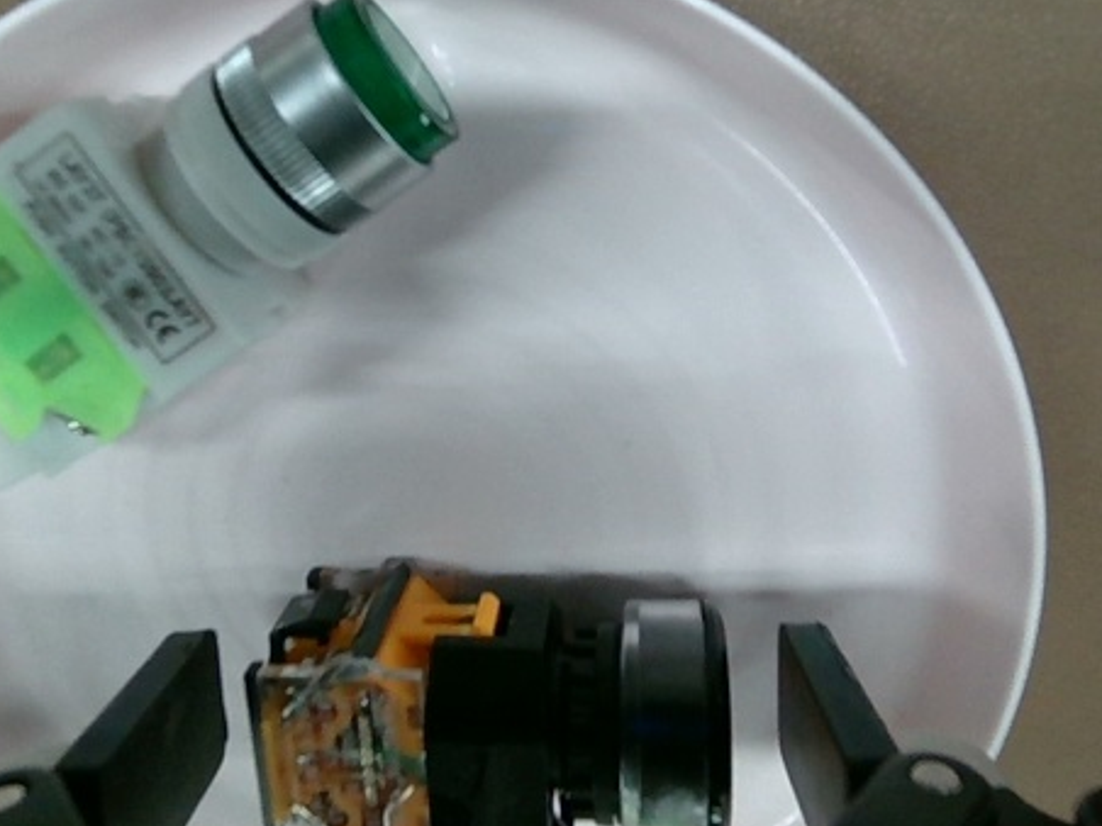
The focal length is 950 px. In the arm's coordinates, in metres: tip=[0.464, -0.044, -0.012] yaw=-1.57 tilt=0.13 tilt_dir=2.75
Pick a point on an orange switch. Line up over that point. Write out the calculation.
Orange switch: pixel (486, 722)
Going straight down, the gripper lands at: (498, 644)
Offset right in the image ≈ 0.002 m
Offset up in the image ≈ 0.010 m (measured parallel to the ground, though from here the point appears below the landing spot)
Image right, in the arm's axes = (cos(yaw), sin(yaw)) = (cos(-1.57), sin(-1.57)) = (0.001, -1.000)
Image up, in the arm's axes = (-sin(yaw), cos(yaw)) = (1.000, 0.001)
Move = offset right × image right + offset up × image up = 0.002 × (0.001, -1.000) + 0.010 × (1.000, 0.001) = (0.010, -0.002) m
Goal = tip + move = (0.464, -0.044) + (0.010, -0.002) = (0.474, -0.046) m
Length of the move = √(0.010² + (-0.002)²) = 0.010 m
Lined up before moving (within 0.02 m)? 0.010 < 0.02, so yes
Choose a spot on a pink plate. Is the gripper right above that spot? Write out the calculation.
Pink plate: pixel (752, 322)
Going straight down, the gripper lands at: (498, 644)
Offset right in the image ≈ 0.040 m
Offset up in the image ≈ 0.060 m
Image right, in the arm's axes = (cos(yaw), sin(yaw)) = (cos(-1.57), sin(-1.57)) = (0.001, -1.000)
Image up, in the arm's axes = (-sin(yaw), cos(yaw)) = (1.000, 0.001)
Move = offset right × image right + offset up × image up = 0.040 × (0.001, -1.000) + 0.060 × (1.000, 0.001) = (0.060, -0.040) m
Goal = tip + move = (0.464, -0.044) + (0.060, -0.040) = (0.524, -0.084) m
Length of the move = √(0.060² + (-0.040)²) = 0.072 m
Lined up (within 0.02 m)? 0.072 ≥ 0.02, so no
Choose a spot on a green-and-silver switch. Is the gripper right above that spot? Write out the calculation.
Green-and-silver switch: pixel (191, 249)
Going straight down, the gripper lands at: (498, 644)
Offset right in the image ≈ -0.033 m
Offset up in the image ≈ 0.076 m
Image right, in the arm's axes = (cos(yaw), sin(yaw)) = (cos(-1.57), sin(-1.57)) = (0.001, -1.000)
Image up, in the arm's axes = (-sin(yaw), cos(yaw)) = (1.000, 0.001)
Move = offset right × image right + offset up × image up = -0.033 × (0.001, -1.000) + 0.076 × (1.000, 0.001) = (0.076, 0.033) m
Goal = tip + move = (0.464, -0.044) + (0.076, 0.033) = (0.540, -0.011) m
Length of the move = √(0.076² + 0.033²) = 0.083 m
Lined up (within 0.02 m)? 0.083 ≥ 0.02, so no
